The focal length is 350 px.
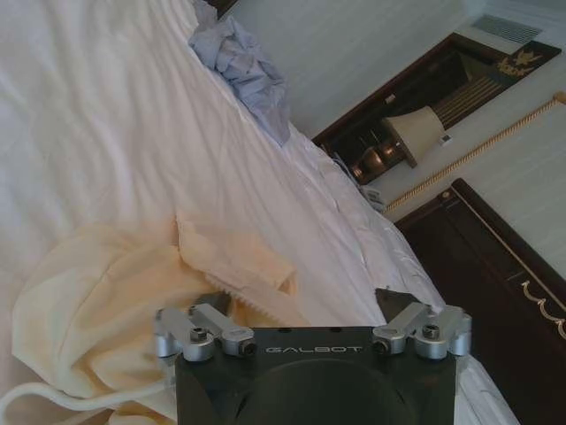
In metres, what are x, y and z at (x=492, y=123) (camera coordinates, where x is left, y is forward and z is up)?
(-1.470, 2.454, 0.670)

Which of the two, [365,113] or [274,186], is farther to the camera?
[365,113]

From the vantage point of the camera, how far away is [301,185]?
38.28 inches

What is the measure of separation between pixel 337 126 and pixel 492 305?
244.0 cm

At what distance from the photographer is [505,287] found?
176.1 cm

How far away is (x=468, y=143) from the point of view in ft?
8.130

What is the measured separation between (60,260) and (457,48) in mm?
3902

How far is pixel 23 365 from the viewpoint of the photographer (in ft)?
0.586

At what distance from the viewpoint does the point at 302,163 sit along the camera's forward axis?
1.205 m

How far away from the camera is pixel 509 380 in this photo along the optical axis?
1.540 m

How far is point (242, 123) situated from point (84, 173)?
22.80 inches

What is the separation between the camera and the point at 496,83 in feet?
8.579

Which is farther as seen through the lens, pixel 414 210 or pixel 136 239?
pixel 414 210

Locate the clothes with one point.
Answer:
[106, 283]

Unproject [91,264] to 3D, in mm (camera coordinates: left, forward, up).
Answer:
(115, 206, -28)

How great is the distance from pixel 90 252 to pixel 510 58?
10.854 feet

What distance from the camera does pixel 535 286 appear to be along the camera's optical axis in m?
1.678

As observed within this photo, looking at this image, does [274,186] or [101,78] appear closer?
[101,78]
